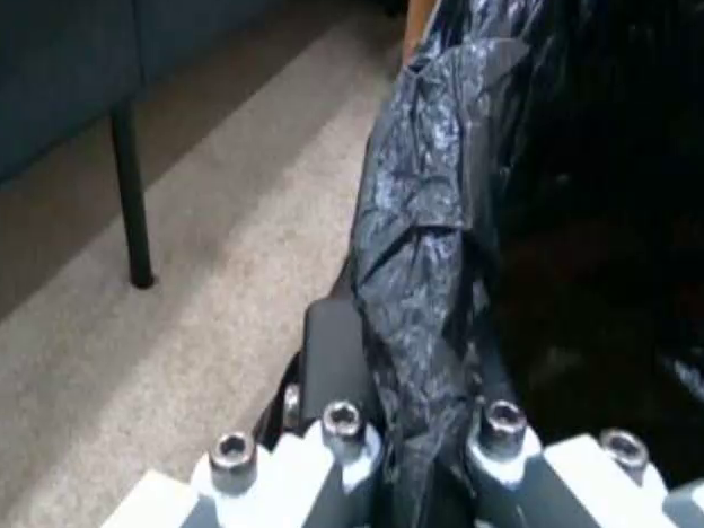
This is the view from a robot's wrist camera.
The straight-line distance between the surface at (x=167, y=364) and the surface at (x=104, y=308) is 108 mm.
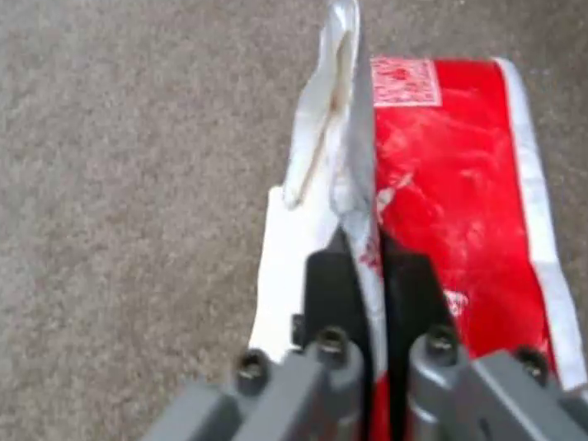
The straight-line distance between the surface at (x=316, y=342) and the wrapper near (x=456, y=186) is 93 mm.
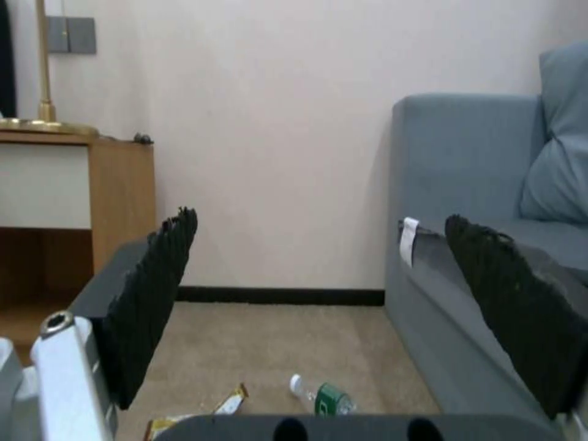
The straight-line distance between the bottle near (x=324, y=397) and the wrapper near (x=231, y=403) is 193 mm.
